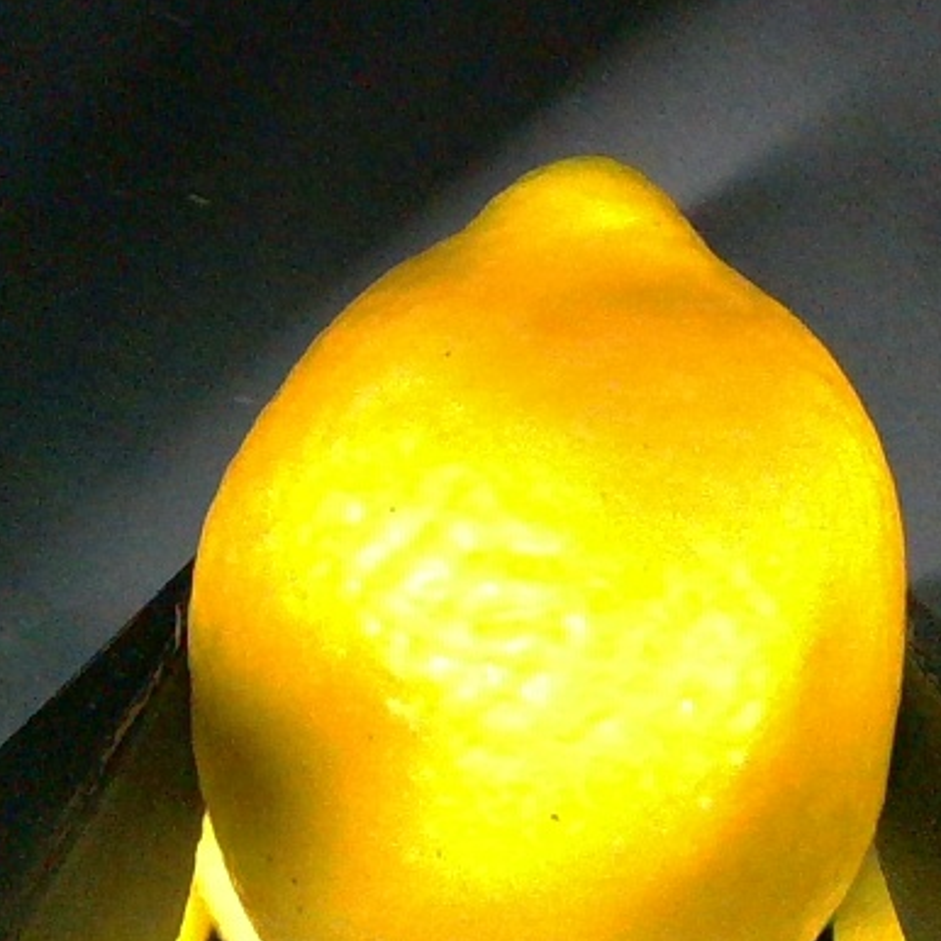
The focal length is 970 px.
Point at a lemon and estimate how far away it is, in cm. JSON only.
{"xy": [559, 491], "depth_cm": 6.8}
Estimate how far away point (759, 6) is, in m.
0.155
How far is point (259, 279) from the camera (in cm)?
18.4
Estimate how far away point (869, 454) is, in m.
0.081
